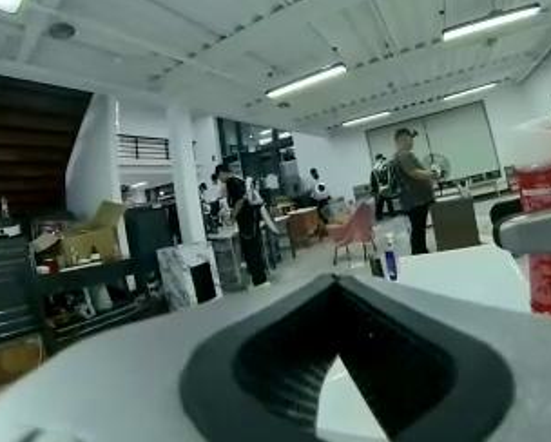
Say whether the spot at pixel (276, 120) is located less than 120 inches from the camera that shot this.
No
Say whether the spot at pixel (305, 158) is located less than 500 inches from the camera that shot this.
Yes
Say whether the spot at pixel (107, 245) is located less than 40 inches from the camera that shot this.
No
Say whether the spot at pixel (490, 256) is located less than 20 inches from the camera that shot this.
No
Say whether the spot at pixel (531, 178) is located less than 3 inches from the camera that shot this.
No
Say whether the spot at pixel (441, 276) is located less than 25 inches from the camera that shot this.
No
